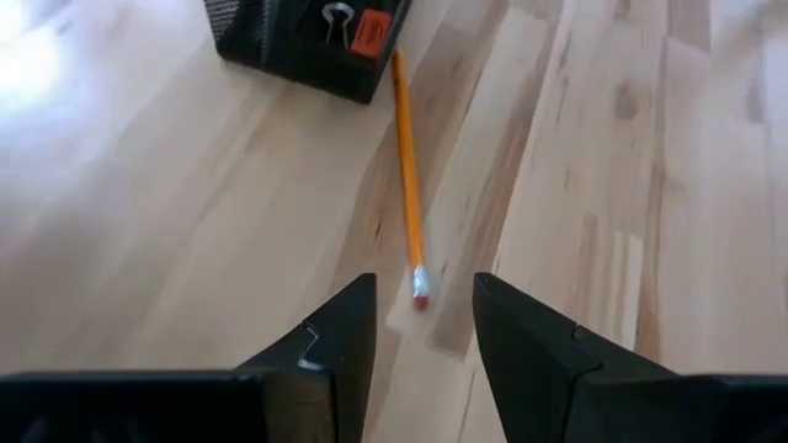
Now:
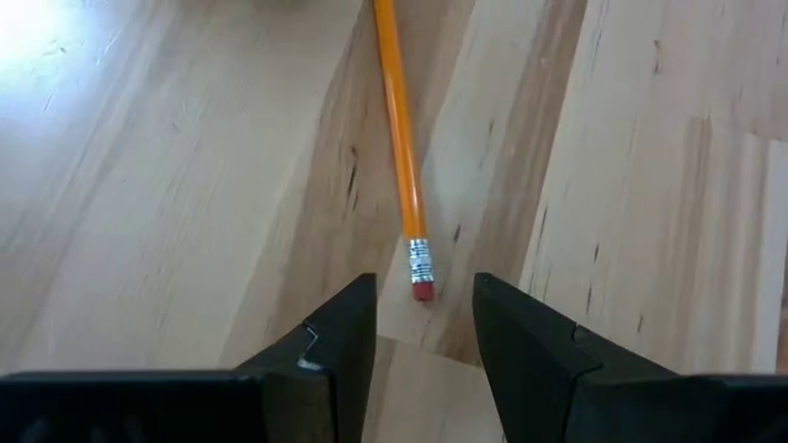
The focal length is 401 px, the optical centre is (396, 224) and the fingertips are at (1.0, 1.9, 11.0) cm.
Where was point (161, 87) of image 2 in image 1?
[255, 156]
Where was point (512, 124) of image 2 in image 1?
[480, 207]
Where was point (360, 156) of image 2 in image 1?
[383, 216]
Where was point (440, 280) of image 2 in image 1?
[432, 298]
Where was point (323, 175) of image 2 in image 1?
[359, 224]
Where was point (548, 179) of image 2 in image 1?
[501, 241]
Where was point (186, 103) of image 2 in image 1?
[271, 170]
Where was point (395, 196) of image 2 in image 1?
[405, 240]
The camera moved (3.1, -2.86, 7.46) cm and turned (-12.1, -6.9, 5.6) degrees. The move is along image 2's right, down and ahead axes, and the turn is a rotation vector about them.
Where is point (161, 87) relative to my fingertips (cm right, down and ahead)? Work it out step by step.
Same point in image 1: (255, 156)
Lens distortion: small
With the camera's turn undone = (255, 156) rotated by (12.1, 6.9, -5.6) degrees = (291, 81)
Parallax in x = 291 - 161 = 130 px
Pixels from centre = 291 - 396 = -105 px
Depth = (focal length * move right - pixels from centre * move ahead) / parallax = (401 * 3.1 - (-105) * 7.46) / 130 = (1243.1 - (-783.3)) / 130 = 2026.4 / 130 = 15.6 cm
Right of the camera ~ -9.3 cm
Down from the camera ~ -5.4 cm
From the fingertips = (right, down, depth) - fingertips = (-9.3, -5.4, 15.6) - (1.0, 1.9, 11.0) = (-10.3, -7.3, 4.6) cm
Is that point where the fingertips would close? no
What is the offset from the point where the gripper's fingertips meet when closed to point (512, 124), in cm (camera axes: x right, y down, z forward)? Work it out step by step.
Same point in image 1: (480, 207)
Lens distortion: small
With the camera's turn undone = (480, 207) rotated by (12.1, 6.9, -5.6) degrees = (529, 107)
Parallax in x = 529 - 512 = 17 px
Pixels from centre = 529 - 396 = 133 px
Depth = (focal length * move right - pixels from centre * move ahead) / parallax = (401 * 3.1 - 133 * 7.46) / 17 = (1243.1 - 992.18) / 17 = 250.92 / 17 = 14.8 cm
Right of the camera = (x - centre x) * depth / focal length = (512 - 396) * 14.8 / 401 = 4.3 cm
Down from the camera = (y - centre y) * depth / focal length = (124 - 224) * 14.8 / 401 = -3.7 cm
From the fingertips = (right, down, depth) - fingertips = (4.3, -3.7, 14.8) - (1.0, 1.9, 11.0) = (3.3, -5.6, 3.8) cm
Is that point where the fingertips would close? no
